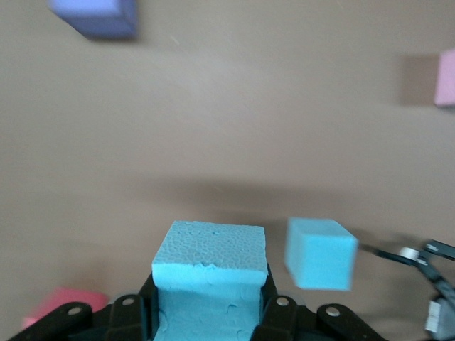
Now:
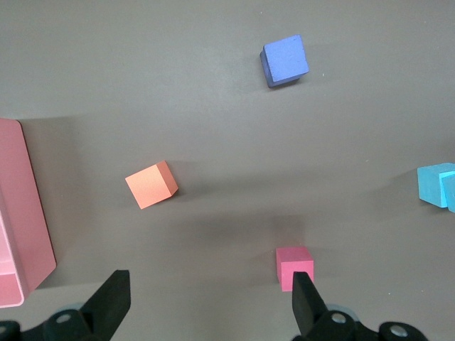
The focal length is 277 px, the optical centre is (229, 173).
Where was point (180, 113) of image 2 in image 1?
out of view
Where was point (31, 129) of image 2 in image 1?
out of view
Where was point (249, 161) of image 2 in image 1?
[37, 147]
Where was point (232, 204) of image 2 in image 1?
[1, 208]
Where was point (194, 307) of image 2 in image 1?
out of view
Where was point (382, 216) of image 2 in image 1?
hidden
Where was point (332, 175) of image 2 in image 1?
[164, 199]
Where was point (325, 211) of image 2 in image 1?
[145, 250]
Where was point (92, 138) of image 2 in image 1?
out of view
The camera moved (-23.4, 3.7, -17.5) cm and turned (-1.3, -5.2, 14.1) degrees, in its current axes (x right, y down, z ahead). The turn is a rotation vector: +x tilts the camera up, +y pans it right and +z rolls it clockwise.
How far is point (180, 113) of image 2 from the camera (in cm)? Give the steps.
Match in image 1: out of view, so can't triangulate
Depth ≈ 50.1 cm
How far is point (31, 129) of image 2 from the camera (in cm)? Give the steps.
Match in image 1: out of view, so can't triangulate
Depth ≈ 50.9 cm
